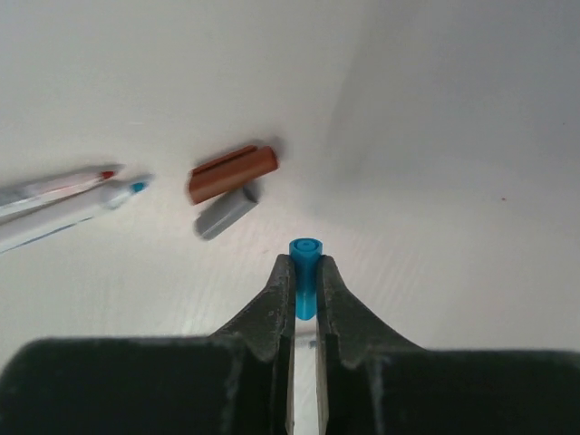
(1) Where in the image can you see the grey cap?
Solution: (x=227, y=213)
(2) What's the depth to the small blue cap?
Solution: 131 mm
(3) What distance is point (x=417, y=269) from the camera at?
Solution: 194 mm
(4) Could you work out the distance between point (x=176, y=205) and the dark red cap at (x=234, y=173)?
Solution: 37 mm
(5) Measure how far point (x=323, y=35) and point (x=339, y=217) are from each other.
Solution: 79 mm
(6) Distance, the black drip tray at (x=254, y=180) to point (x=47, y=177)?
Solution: not in this picture
